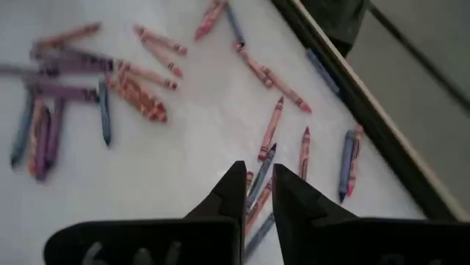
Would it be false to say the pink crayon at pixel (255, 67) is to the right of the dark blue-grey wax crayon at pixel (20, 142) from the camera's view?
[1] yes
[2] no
2
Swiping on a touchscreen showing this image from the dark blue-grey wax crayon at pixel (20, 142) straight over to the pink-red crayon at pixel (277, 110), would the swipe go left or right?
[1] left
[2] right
2
